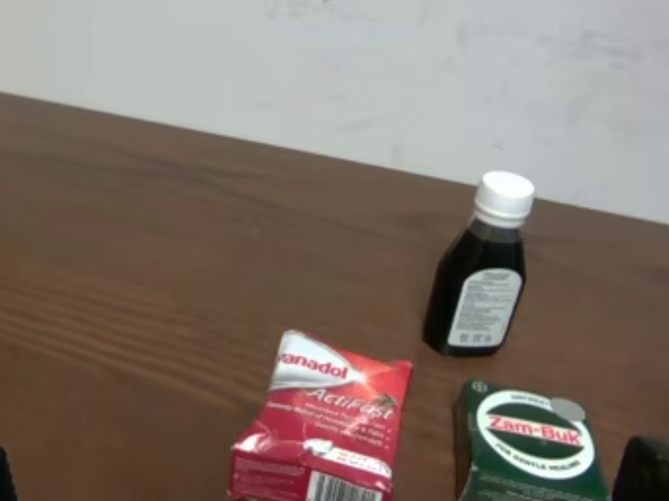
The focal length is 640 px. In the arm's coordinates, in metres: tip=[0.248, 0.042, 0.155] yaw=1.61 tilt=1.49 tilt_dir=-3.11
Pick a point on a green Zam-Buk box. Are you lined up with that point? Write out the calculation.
Green Zam-Buk box: pixel (527, 462)
Spot straight below the gripper: below the picture
Error right in the picture: about 0.121 m
Error up in the picture: about 0.132 m
Picture right, in the arm's axes = (cos(yaw), sin(yaw)) = (cos(1.61), sin(1.61)) = (-0.039, 0.999)
Picture up, in the arm's axes = (-sin(yaw), cos(yaw)) = (-0.999, -0.039)
Move = error right * picture right + error up * picture up = 0.121 * (-0.039, 0.999) + 0.132 * (-0.999, -0.039) = (-0.137, 0.116) m
Goal = tip + move = (0.248, 0.042) + (-0.137, 0.116) = (0.111, 0.158) m
Distance to move = sqrt((-0.137)^2 + 0.116^2) = 0.180 m
Lined up (within 0.02 m)? 0.180 >= 0.02, so no
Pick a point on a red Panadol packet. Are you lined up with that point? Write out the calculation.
Red Panadol packet: pixel (315, 451)
Spot straight below the gripper: below the picture
Error right in the picture: about 0.024 m
Error up in the picture: about 0.121 m
Picture right, in the arm's axes = (cos(yaw), sin(yaw)) = (cos(1.61), sin(1.61)) = (-0.039, 0.999)
Picture up, in the arm's axes = (-sin(yaw), cos(yaw)) = (-0.999, -0.039)
Move = error right * picture right + error up * picture up = 0.024 * (-0.039, 0.999) + 0.121 * (-0.999, -0.039) = (-0.122, 0.019) m
Goal = tip + move = (0.248, 0.042) + (-0.122, 0.019) = (0.126, 0.061) m
Distance to move = sqrt((-0.122)^2 + 0.019^2) = 0.123 m
Lined up (within 0.02 m)? 0.123 >= 0.02, so no
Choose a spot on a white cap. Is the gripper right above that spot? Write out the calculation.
White cap: pixel (505, 190)
Spot straight below the gripper: below the picture
Error right in the picture: about 0.116 m
Error up in the picture: about 0.240 m
Picture right, in the arm's axes = (cos(yaw), sin(yaw)) = (cos(1.61), sin(1.61)) = (-0.039, 0.999)
Picture up, in the arm's axes = (-sin(yaw), cos(yaw)) = (-0.999, -0.039)
Move = error right * picture right + error up * picture up = 0.116 * (-0.039, 0.999) + 0.240 * (-0.999, -0.039) = (-0.244, 0.107) m
Goal = tip + move = (0.248, 0.042) + (-0.244, 0.107) = (0.004, 0.149) m
Distance to move = sqrt((-0.244)^2 + 0.107^2) = 0.266 m
Lined up (within 0.02 m)? 0.266 >= 0.02, so no
